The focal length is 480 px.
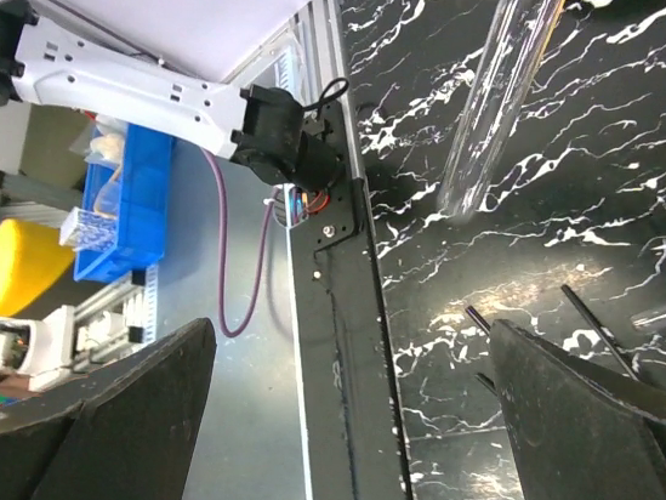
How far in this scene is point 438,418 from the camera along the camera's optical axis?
1.408 feet

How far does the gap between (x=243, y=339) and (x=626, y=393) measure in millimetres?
599

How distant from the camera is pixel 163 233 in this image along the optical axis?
86.2 centimetres

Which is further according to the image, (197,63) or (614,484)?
(197,63)

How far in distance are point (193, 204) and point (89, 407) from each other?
30.77 inches

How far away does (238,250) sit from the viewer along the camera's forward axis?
2.315 ft

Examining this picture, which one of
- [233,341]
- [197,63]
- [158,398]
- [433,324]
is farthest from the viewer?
[197,63]

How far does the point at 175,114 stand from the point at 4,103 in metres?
0.14

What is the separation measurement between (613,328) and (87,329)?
0.96 m

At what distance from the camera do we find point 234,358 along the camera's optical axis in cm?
64.9

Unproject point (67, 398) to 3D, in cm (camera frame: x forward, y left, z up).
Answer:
(8.5, 4.7, -2.6)

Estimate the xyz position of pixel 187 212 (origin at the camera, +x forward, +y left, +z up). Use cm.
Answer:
(83.7, 25.1, 6.3)

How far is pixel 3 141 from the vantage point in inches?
85.89

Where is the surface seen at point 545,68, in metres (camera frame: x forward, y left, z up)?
(0.442, -0.200, 0.171)

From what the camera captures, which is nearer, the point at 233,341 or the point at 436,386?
the point at 436,386

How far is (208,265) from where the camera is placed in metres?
0.75

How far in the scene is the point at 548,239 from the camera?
401 mm

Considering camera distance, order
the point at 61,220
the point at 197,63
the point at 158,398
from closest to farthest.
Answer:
the point at 158,398, the point at 197,63, the point at 61,220

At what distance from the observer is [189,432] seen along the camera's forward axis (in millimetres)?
125

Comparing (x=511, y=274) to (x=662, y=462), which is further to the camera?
(x=511, y=274)

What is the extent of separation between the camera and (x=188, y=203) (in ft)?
2.76

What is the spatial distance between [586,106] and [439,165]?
0.485 ft

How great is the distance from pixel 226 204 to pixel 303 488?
0.43 metres
